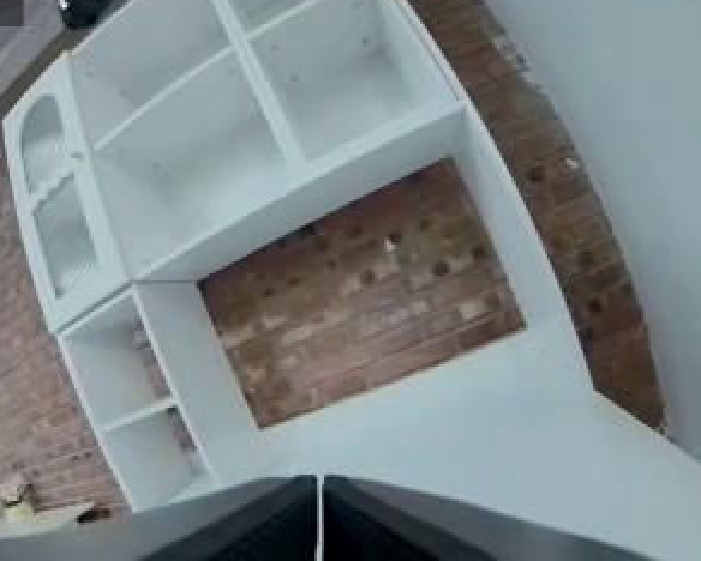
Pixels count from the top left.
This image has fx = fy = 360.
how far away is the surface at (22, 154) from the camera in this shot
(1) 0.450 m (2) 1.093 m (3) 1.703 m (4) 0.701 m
4

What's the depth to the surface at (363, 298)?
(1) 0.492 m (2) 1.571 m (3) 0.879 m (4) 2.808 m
3

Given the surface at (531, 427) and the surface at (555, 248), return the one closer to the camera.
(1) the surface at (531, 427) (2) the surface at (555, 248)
1

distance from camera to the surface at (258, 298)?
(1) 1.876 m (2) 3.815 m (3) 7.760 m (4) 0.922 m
4

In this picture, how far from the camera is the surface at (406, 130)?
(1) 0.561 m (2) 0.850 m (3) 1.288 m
1

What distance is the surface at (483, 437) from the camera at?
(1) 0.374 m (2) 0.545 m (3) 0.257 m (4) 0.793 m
2

